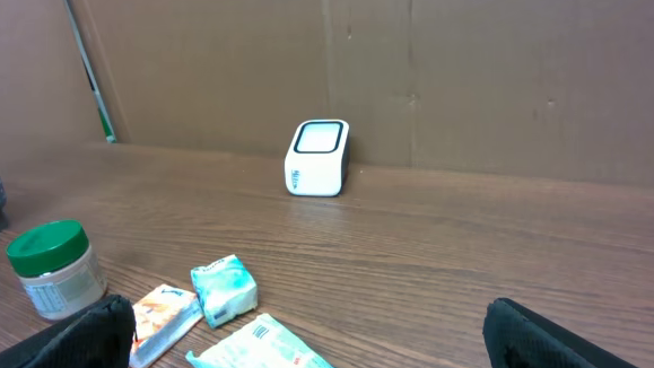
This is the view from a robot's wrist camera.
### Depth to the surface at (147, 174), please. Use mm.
About 727 mm

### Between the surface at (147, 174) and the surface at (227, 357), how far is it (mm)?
About 549 mm

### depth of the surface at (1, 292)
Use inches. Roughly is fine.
About 16 in

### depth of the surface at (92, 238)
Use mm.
About 509 mm

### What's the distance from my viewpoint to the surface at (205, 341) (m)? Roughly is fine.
About 0.33 m

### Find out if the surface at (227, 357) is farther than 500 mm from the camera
No

